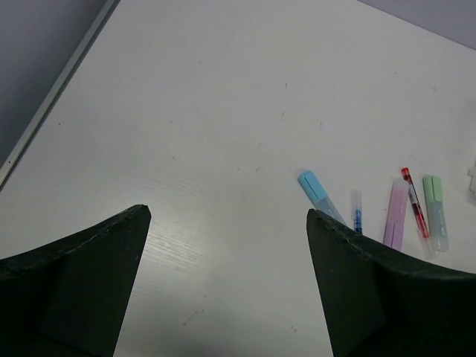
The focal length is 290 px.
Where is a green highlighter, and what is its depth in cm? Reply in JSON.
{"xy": [432, 182], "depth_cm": 45.6}
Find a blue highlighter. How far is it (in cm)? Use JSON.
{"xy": [308, 180], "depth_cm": 41.0}
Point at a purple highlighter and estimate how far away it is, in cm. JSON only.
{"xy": [397, 207], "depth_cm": 43.1}
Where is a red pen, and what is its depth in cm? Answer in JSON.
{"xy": [413, 198], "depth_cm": 44.7}
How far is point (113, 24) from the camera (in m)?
0.445
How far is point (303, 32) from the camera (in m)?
0.516
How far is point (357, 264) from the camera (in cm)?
8.7
